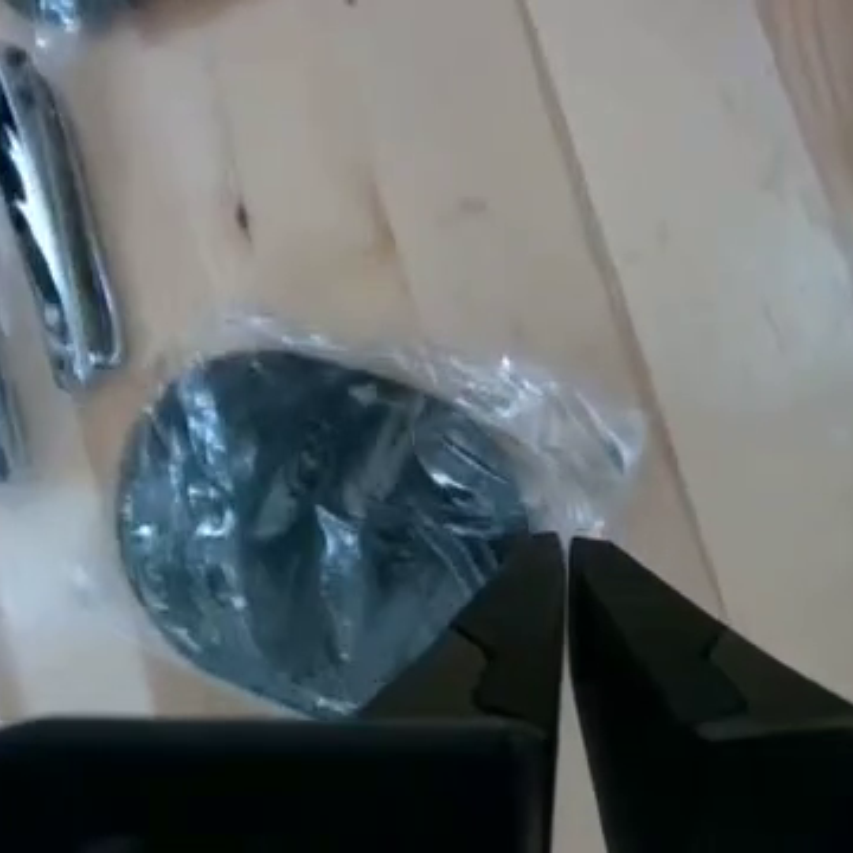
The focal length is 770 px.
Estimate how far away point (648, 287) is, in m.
0.159
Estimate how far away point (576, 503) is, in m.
0.160
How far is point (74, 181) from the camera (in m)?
0.185
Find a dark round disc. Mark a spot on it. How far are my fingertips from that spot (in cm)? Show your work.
Where the fingertips would meet: at (567, 562), depth ≈ 10.9 cm
Dark round disc: at (318, 498), depth ≈ 16.2 cm
Ahead = object depth - fingertip depth = 16.2 - 10.9 = 5.3 cm
Right of the fingertips ≈ -4.7 cm
Down from the fingertips ≈ -0.4 cm
Total distance = √(ahead² + right² + down²) = √(5.3² + (-4.7)² + (-0.4)²) = 7.1 cm
